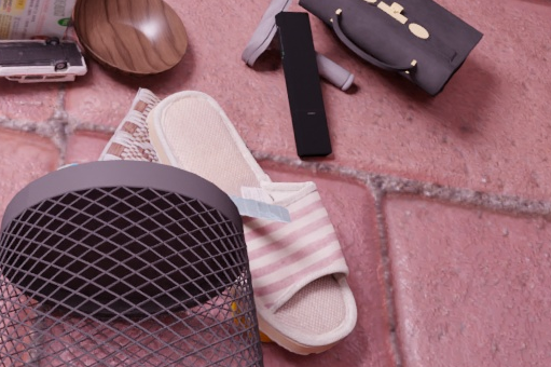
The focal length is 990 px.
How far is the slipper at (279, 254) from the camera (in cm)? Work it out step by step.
Edge pixels: (185, 90), (338, 343)
Actual size across the line of sight ~ 25.7 cm
Apparent size = sqrt((338 - 185)**2 + (343 - 90)**2) = 296 px
Distance from the camera = focal length * actual size / apparent size = 990 * 25.7 / 296 = 86.0 cm
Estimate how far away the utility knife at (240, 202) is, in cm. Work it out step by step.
Edge pixels: (59, 169), (289, 216)
Actual size across the line of sight ~ 19.6 cm
Apparent size = sqrt((289 - 59)**2 + (216 - 169)**2) = 235 px
Distance from the camera = focal length * actual size / apparent size = 990 * 19.6 / 235 = 82.6 cm
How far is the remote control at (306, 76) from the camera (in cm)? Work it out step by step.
Edge pixels: (292, 11), (315, 158)
Actual size across the line of sight ~ 14.9 cm
Apparent size = sqrt((315 - 292)**2 + (158 - 11)**2) = 149 px
Distance from the camera = focal length * actual size / apparent size = 990 * 14.9 / 149 = 99.0 cm
